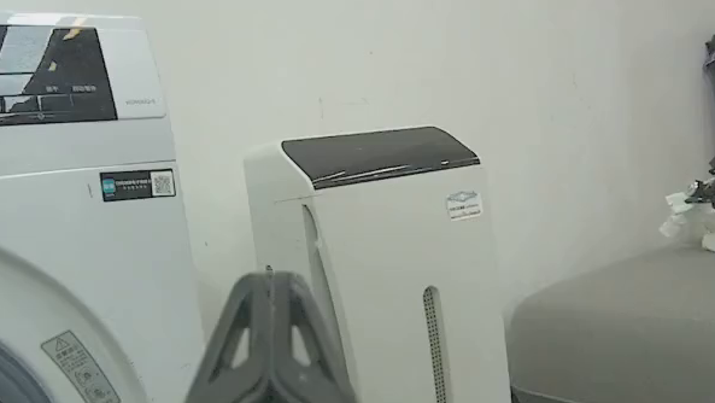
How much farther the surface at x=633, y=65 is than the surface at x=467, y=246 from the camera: 93.6cm.
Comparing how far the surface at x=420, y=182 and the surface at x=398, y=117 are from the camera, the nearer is the surface at x=420, y=182.
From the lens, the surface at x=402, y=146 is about 97.1cm away.
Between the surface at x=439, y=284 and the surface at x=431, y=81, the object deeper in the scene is the surface at x=431, y=81.
